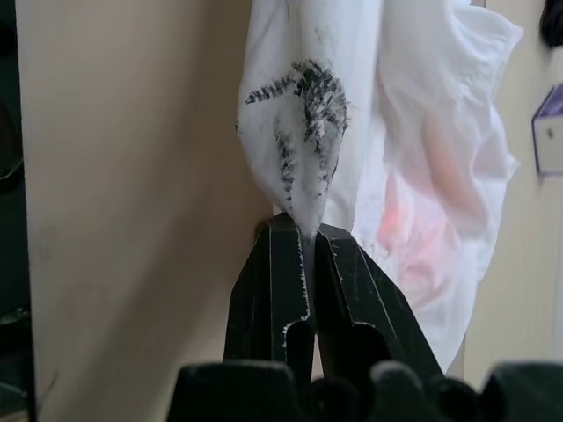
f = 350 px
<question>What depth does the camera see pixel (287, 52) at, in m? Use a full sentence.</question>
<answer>Pixel (287, 52) appears at a camera distance of 0.078m.</answer>
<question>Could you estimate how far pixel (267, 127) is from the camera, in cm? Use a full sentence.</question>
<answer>Pixel (267, 127) has a depth from the camera of 7.9cm.</answer>
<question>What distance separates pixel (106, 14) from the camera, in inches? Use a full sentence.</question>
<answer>The depth of pixel (106, 14) is 4.8in.</answer>
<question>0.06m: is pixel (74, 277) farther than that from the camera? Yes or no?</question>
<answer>Yes</answer>
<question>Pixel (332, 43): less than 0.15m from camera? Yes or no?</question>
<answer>Yes</answer>
